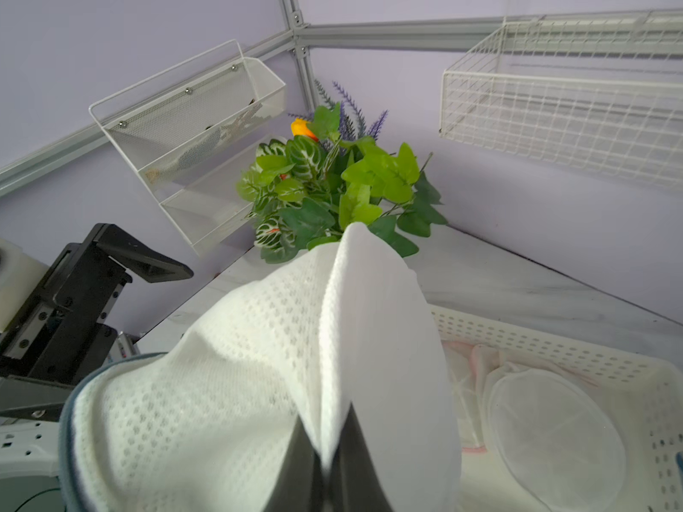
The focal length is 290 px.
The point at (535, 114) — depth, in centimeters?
about 44.9 centimeters
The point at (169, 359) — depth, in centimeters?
about 10.5 centimeters
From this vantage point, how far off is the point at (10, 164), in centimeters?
about 44.2 centimeters
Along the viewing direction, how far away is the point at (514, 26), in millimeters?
about 396 millimeters
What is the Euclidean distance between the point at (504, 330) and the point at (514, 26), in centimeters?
about 40.3 centimeters
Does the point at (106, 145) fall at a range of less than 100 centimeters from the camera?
yes
